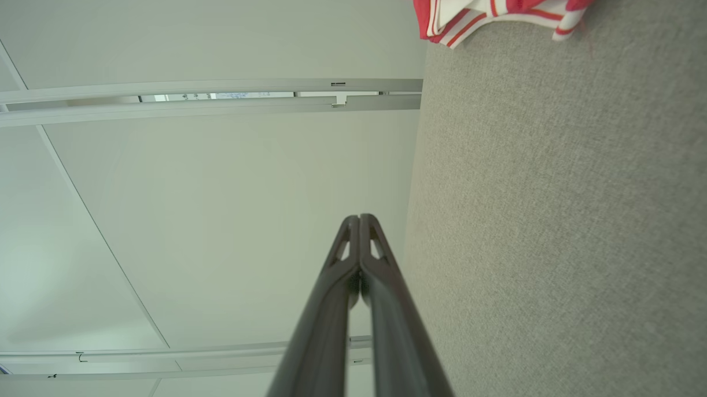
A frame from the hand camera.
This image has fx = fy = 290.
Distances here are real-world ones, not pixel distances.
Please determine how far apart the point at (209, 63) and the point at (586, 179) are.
I'd say 0.744 metres.
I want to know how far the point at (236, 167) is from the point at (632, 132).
Just about 0.803 metres.
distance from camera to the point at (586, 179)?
Approximately 0.146 metres.
